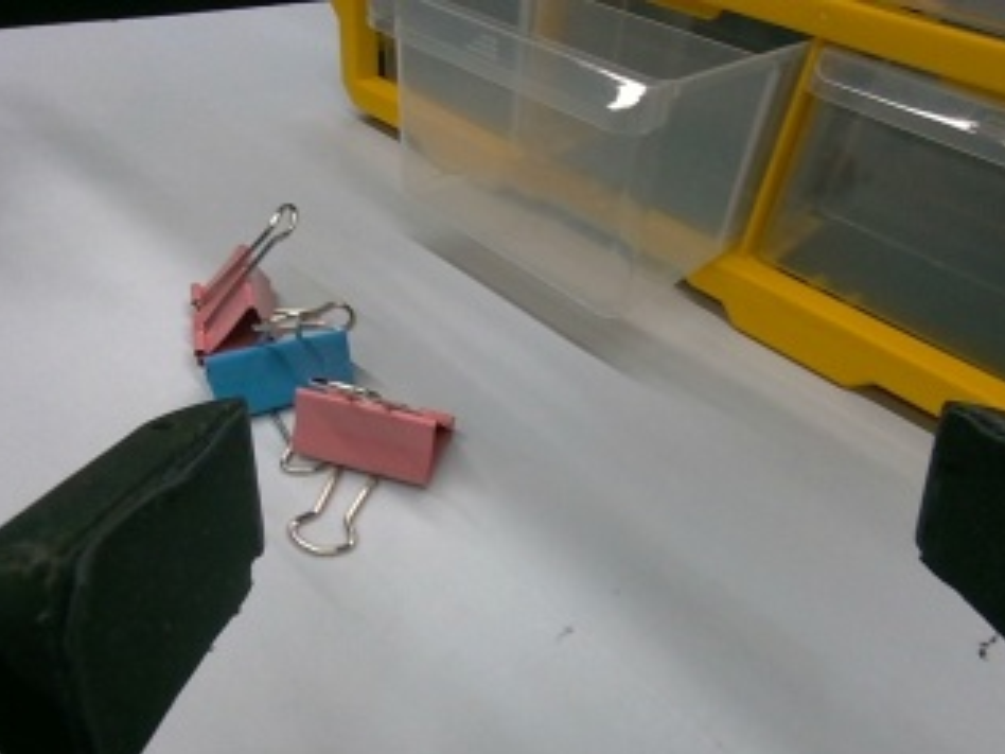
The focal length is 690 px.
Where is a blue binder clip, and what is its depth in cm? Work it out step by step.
Location: (256, 373)
Edge pixels: (214, 387), (349, 330)
Apparent size = √((349 − 214)² + (387 − 330)²) = 147 px
Real size ≈ 4.2 cm
Depth = focal length × real size ÷ apparent size = 690 × 4.2 ÷ 147 = 19.7 cm
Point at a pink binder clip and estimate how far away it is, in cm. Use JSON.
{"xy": [233, 300], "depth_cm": 23.0}
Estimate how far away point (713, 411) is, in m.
0.241
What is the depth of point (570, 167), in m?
0.212
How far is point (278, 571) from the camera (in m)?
0.174
